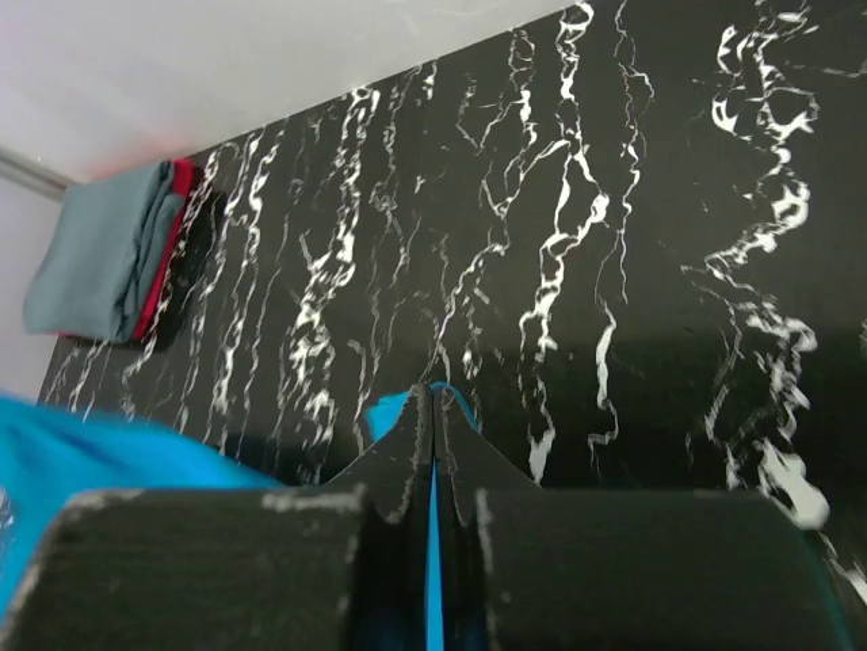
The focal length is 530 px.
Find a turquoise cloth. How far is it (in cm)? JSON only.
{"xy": [88, 290], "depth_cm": 61.0}
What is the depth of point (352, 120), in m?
0.518
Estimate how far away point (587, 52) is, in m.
0.390
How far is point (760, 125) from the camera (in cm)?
30.6
